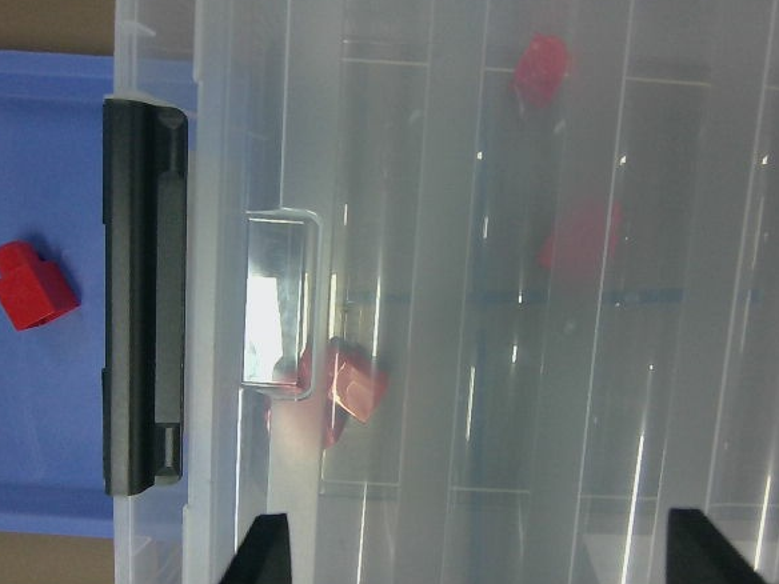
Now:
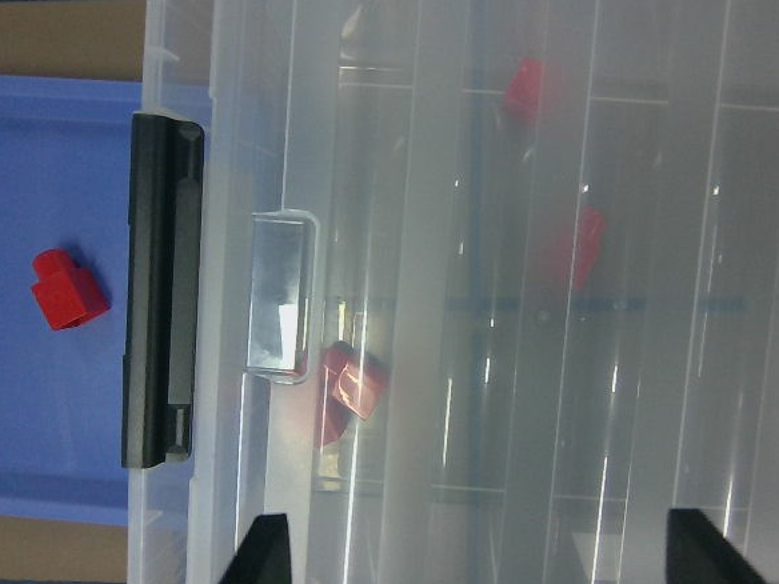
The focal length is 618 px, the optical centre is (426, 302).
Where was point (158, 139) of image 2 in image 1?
[134, 128]
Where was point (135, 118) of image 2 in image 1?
[107, 103]
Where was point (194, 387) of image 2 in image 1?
[183, 404]
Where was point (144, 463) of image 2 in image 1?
[131, 489]
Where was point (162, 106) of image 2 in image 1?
[137, 89]
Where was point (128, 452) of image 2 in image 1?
[112, 478]
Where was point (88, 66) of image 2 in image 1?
[45, 36]
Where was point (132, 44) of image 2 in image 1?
[94, 12]
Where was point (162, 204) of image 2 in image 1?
[141, 202]
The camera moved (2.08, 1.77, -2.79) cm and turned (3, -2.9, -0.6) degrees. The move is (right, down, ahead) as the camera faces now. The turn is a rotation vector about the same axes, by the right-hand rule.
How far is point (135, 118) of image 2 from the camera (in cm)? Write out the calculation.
In image 1: (107, 103)
Lens distortion: small
With the camera's turn undone = (107, 103) rotated by (-3, 2.9, 0.6) degrees = (152, 139)
Parallax in y = 139 - 118 = 21 px
Pixels from centre = 139 - 302 = -163 px
Depth = (focal length * move down - pixels from centre * move ahead) / parallax = (618 * 1.77 - (-163) * (-2.79)) / 21 = (1093.86 - 454.77) / 21 = 639.09 / 21 = 30.4 cm
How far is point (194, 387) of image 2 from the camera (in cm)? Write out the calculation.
In image 1: (183, 404)
Lens distortion: small
With the camera's turn undone = (183, 404) rotated by (-3, 2.9, 0.6) degrees = (215, 433)
Parallax in y = 433 - 387 = 46 px
Pixels from centre = 433 - 302 = 131 px
Depth = (focal length * move down - pixels from centre * move ahead) / parallax = (618 * 1.77 - 131 * (-2.79)) / 46 = (1093.86 - (-365.49)) / 46 = 1459.35 / 46 = 31.7 cm
